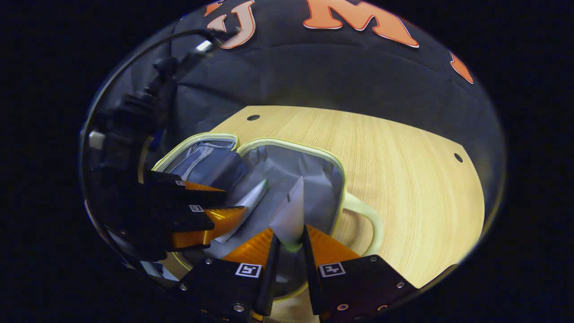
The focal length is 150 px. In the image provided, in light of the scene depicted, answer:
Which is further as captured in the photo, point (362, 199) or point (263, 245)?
point (362, 199)

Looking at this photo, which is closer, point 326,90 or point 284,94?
point 326,90

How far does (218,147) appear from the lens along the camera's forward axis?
348mm

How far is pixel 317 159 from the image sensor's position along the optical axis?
262 millimetres

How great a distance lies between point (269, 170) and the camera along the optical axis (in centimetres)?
31.7

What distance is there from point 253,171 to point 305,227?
20.7 cm

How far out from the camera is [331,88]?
1.435 ft

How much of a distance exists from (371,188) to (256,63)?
626mm

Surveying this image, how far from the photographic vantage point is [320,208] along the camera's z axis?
23.7 centimetres

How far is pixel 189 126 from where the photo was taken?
761 mm

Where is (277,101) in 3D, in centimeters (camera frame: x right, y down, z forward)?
(-5.2, -32.5, 58.2)

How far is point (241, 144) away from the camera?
43.0 centimetres

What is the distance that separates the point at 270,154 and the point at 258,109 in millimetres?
419

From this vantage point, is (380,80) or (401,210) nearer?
(401,210)

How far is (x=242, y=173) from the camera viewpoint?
0.933ft

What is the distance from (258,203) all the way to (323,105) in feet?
1.58

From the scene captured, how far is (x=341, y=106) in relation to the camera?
0.49 metres

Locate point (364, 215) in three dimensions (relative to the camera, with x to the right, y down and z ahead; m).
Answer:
(0.115, 0.086, 0.188)

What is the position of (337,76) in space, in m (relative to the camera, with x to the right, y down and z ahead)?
(0.164, -0.344, 0.386)

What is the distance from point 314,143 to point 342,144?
3.13 inches

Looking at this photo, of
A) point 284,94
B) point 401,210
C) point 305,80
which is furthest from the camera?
point 284,94

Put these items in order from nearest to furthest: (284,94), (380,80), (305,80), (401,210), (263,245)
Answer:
1. (263,245)
2. (401,210)
3. (380,80)
4. (305,80)
5. (284,94)

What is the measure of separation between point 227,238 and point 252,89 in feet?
2.13
